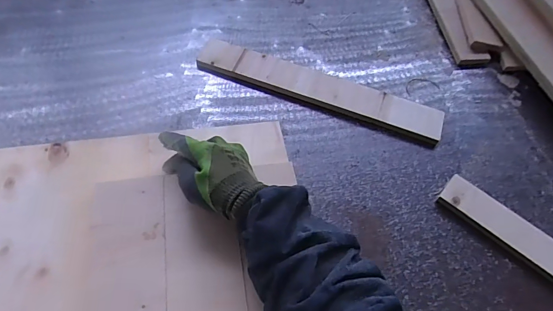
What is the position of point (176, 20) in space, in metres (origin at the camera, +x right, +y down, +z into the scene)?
(-0.202, -0.272, 0.722)

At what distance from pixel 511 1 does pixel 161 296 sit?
38.57 inches

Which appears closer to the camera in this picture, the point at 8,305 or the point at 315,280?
the point at 315,280

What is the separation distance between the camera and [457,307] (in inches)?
18.16

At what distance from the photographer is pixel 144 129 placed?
1.887ft

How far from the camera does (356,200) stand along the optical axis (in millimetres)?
533

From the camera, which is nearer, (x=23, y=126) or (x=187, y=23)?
(x=23, y=126)

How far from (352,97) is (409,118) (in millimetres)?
104

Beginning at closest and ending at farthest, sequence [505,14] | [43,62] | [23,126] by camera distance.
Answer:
[23,126] → [43,62] → [505,14]

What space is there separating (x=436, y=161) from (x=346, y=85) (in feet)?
0.641

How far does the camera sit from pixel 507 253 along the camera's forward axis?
0.509 metres

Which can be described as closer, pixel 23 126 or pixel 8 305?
pixel 8 305

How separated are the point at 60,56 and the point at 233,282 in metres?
0.530

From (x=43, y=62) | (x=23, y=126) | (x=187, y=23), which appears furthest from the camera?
(x=187, y=23)

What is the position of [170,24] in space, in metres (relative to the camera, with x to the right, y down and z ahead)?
(-0.211, -0.260, 0.714)

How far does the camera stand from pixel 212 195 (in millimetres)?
408

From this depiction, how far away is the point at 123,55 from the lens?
661mm

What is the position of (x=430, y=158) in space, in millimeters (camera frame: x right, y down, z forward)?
(250, 5, 595)

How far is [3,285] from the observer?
0.419 meters

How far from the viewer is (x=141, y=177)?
0.492 metres

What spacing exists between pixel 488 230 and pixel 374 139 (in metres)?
0.210

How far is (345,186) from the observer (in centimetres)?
54.5

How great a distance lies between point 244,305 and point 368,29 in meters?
0.613
